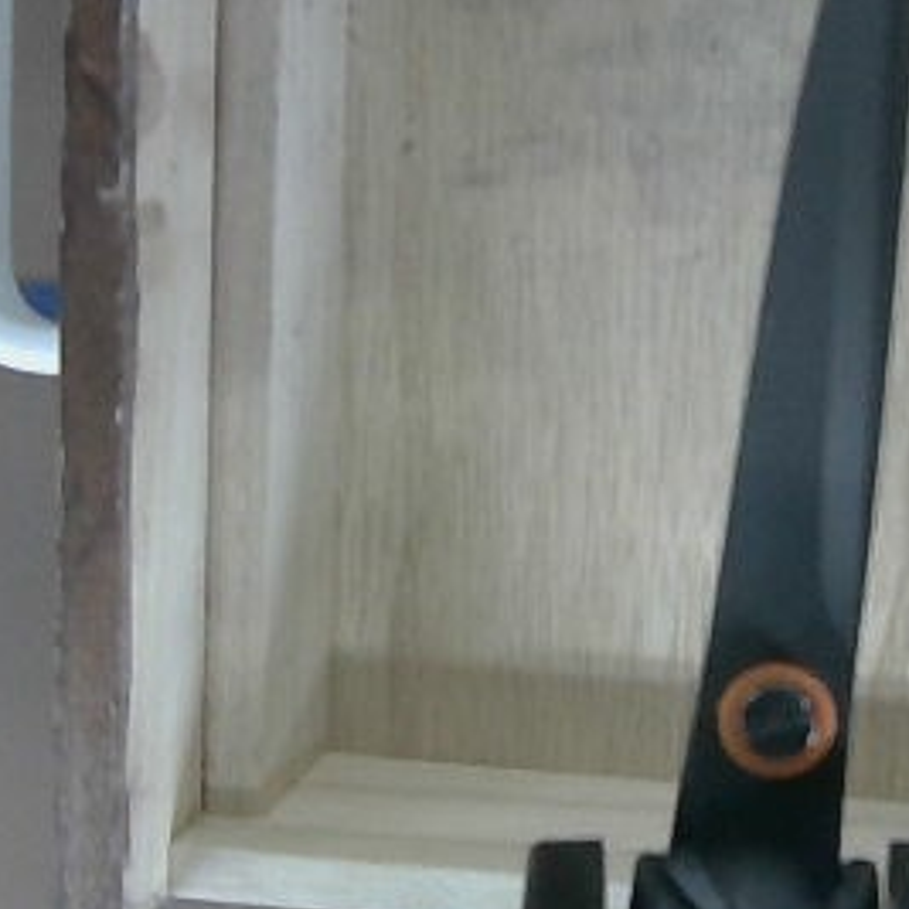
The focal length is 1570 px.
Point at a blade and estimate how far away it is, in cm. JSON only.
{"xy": [754, 839], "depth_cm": 14.1}
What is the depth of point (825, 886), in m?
0.140
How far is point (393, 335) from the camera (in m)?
0.274
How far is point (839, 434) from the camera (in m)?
0.141
